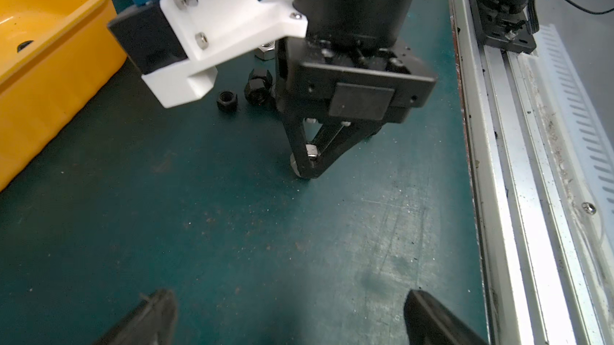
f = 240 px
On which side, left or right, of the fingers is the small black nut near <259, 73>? left
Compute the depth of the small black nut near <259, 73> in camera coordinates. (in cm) 22.5
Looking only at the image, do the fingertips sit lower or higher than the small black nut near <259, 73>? lower
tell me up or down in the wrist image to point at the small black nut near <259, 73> up
